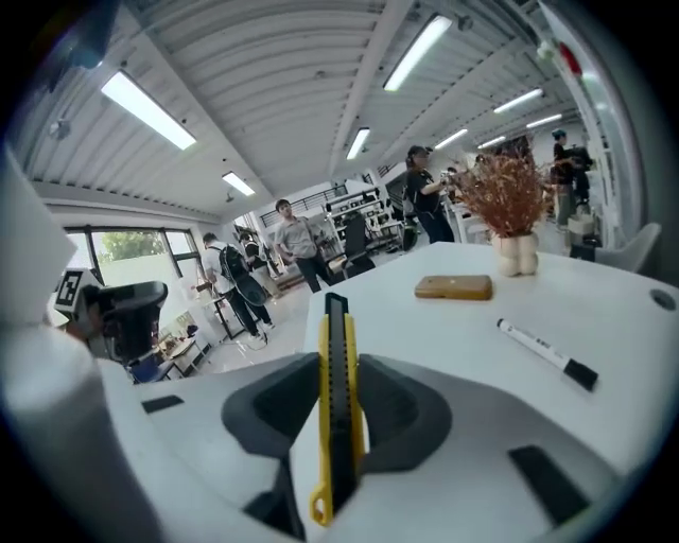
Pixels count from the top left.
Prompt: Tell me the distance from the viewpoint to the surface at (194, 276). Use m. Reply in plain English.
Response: Its depth is about 2.9 m.

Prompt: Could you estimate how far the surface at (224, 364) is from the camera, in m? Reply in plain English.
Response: It's 1.7 m away.

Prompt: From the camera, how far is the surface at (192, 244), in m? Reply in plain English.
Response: Depth: 3.1 m.

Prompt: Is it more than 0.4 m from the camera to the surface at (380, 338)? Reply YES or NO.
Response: NO

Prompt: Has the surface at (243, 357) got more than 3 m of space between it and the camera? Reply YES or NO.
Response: NO

